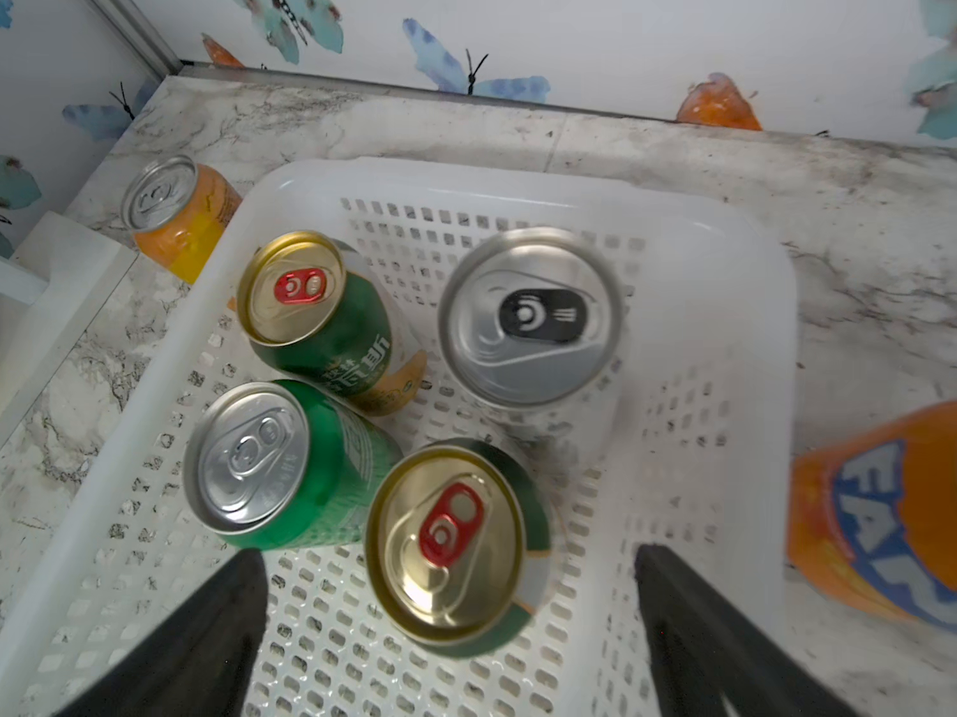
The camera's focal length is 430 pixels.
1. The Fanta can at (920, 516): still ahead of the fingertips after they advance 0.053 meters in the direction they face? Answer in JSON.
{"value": false}
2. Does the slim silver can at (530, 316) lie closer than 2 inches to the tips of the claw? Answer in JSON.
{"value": false}
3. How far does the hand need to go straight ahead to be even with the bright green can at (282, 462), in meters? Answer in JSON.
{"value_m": 0.062}
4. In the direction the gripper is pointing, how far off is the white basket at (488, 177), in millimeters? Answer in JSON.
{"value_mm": 155}
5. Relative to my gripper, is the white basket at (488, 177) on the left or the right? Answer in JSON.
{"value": "right"}
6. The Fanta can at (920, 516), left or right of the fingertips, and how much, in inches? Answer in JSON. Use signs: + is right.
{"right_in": 5.3}
